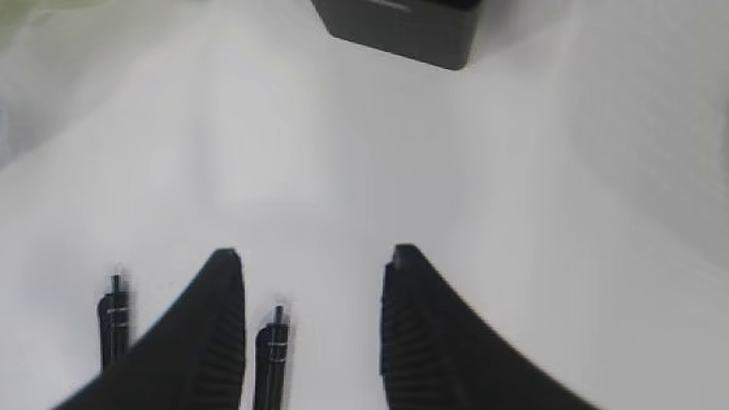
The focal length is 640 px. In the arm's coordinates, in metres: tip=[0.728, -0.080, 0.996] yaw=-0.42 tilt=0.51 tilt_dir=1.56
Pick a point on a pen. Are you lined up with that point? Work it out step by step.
Pen: pixel (274, 337)
Going straight down, the gripper lands at: (388, 197)
Error right in the image ≈ -0.057 m
Error up in the image ≈ -0.069 m
Image right, in the arm's axes = (cos(yaw), sin(yaw)) = (cos(-0.42), sin(-0.42)) = (0.913, -0.408)
Image up, in the arm's axes = (-sin(yaw), cos(yaw)) = (0.408, 0.913)
Move = error right · image right + error up · image up = -0.057 · (0.913, -0.408) + (-0.069) · (0.408, 0.913) = (-0.080, -0.040) m
New position = tip + move = (0.728, -0.080) + (-0.080, -0.040) = (0.648, -0.120) m
Length of the move = √((-0.080)² + (-0.040)²) = 0.089 m
Lined up (within 0.02 m)? 0.089 ≥ 0.02, so no
